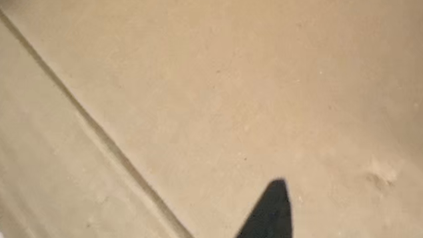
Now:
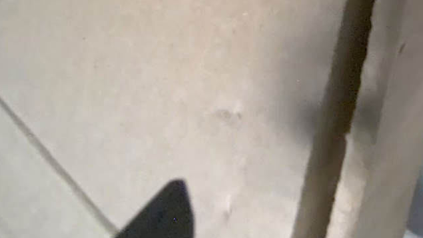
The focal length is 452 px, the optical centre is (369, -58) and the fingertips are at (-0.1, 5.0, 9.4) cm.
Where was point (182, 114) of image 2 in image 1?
[325, 167]
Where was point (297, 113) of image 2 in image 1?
out of view
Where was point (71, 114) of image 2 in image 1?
[178, 134]
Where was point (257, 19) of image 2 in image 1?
out of view
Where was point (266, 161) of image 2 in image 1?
[411, 227]
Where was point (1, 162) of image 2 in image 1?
[52, 159]
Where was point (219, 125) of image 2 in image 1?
[366, 186]
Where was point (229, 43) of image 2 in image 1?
[394, 123]
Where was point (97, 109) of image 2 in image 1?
[217, 138]
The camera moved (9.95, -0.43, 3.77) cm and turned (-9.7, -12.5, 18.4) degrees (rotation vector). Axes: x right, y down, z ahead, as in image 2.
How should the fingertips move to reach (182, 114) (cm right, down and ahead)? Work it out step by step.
In image 1: (325, 167)
Lens distortion: small
Without the rotation = (325, 167) rotated by (9.7, 12.5, -18.4) degrees = (480, 69)
Disparity in x = 480 − 182 = 298 px
Pixels from centre = 480 − 369 = 111 px
Depth = (focal length × move right − pixels from centre × move ahead) / disparity = (452 × 9.95 − 111 × 3.77) / 298 = (4497.4 − 418.47) / 298 = 4078.93 / 298 = 13.7 cm
Right of the camera ≈ -5.7 cm
Down from the camera ≈ 4.9 cm
Offset = (right, down, depth) − fingertips = (-5.7, 4.9, 13.7) − (-0.1, 5.0, 9.4) = (-5.6, -0.1, 4.3) cm
Is that point where the fingertips would close? no
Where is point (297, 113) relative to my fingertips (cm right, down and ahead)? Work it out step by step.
In image 1: out of view, so can't triangulate
Estimated depth ≈ 11.4 cm
Right of the camera ≈ -1.8 cm
Down from the camera ≈ 4.0 cm
Offset = (right, down, depth) − fingertips = (-1.8, 4.0, 11.4) − (-0.1, 5.0, 9.4) = (-1.7, -1.0, 2.0) cm
Is that point where the fingertips would close? no
